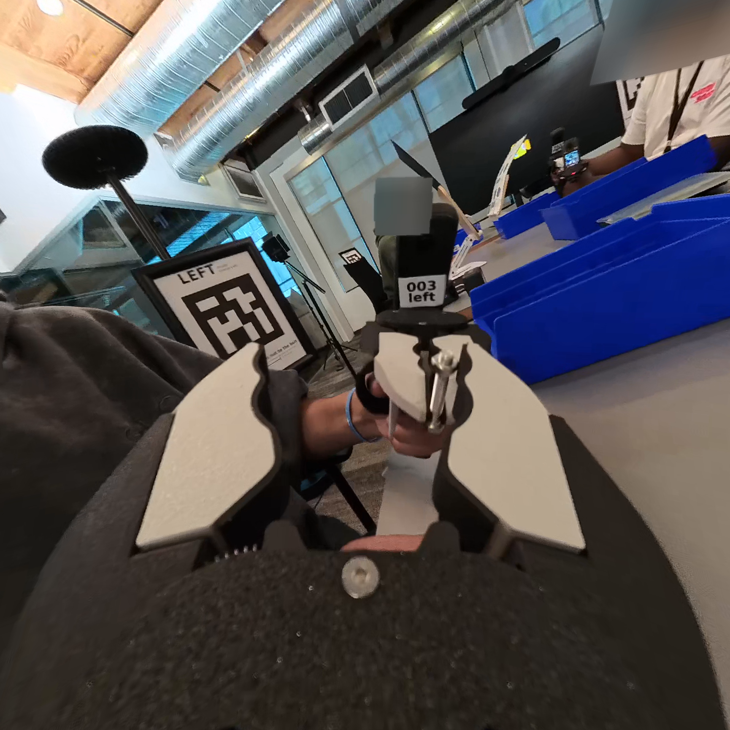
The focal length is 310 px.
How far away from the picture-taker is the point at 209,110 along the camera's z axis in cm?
289.4

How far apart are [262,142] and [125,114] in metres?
2.47

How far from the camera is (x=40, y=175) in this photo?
2389 millimetres

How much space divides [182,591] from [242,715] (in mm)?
19

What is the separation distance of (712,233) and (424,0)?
17.129 feet

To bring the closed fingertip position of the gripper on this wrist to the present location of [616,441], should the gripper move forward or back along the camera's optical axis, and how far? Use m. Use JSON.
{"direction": "forward", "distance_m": 0.114}

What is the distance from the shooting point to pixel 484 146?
329.1cm

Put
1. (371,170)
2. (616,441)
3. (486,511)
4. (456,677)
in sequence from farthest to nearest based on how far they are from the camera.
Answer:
1. (371,170)
2. (616,441)
3. (486,511)
4. (456,677)

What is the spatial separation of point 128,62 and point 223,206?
5.124ft

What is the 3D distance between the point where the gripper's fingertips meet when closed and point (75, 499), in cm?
26.2

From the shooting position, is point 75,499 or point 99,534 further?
point 75,499

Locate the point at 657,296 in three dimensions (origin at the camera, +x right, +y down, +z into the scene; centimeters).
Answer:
(30.4, -7.1, 31.8)

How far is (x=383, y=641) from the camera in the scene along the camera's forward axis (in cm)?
4.3

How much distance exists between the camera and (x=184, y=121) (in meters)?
3.39

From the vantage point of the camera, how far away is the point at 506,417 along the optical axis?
86 millimetres

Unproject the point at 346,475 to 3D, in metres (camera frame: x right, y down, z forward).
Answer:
(-0.106, 0.633, 1.763)

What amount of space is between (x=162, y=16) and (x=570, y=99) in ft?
11.53

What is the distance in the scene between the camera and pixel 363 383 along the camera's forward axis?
0.22 metres

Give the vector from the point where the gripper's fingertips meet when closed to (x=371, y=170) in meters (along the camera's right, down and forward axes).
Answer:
(0.098, -3.021, 4.620)

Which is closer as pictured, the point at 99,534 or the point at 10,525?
the point at 99,534

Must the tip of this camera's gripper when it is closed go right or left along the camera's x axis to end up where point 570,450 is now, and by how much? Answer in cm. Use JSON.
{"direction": "right", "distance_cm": 5.2}

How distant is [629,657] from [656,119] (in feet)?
5.27

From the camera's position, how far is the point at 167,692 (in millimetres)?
38

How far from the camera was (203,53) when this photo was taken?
222.0 cm

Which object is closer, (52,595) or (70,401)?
(52,595)

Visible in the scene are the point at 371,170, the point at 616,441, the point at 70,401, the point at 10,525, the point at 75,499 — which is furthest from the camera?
the point at 371,170

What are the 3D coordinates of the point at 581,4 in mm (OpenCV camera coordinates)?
(2529, -4207, 3576)
